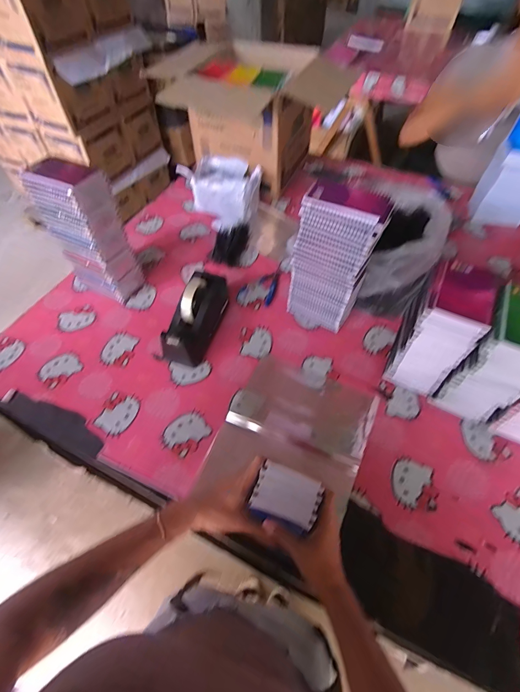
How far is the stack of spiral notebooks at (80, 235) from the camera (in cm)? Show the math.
Edges: (44, 159), (129, 299)
True size ≈ 35.8 cm
Size in pixels = sqrt((129 - 44)^2 + (299 - 159)^2) = 164 px
Focal length ≈ 330 px
Distance = focal length * true size / size in pixels = 330 * 35.8 / 164 = 72.0 cm
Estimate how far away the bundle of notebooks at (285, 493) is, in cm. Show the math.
Edges: (252, 485), (319, 513)
True size ≈ 9.9 cm
Size in pixels = sqrt((319 - 252)^2 + (513 - 485)^2) = 73 px
Distance = focal length * true size / size in pixels = 330 * 9.9 / 73 = 44.8 cm
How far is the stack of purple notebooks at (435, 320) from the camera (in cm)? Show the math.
Edges: (467, 267), (419, 394)
True size ≈ 24.6 cm
Size in pixels = sqrt((467 - 419)^2 + (394 - 267)^2) = 136 px
Distance = focal length * true size / size in pixels = 330 * 24.6 / 136 = 59.7 cm
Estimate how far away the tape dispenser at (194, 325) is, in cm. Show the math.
Edges: (216, 274), (174, 362)
True size ≈ 20.7 cm
Size in pixels = sqrt((216 - 174)^2 + (362 - 274)^2) = 98 px
Distance = focal length * true size / size in pixels = 330 * 20.7 / 98 = 69.7 cm
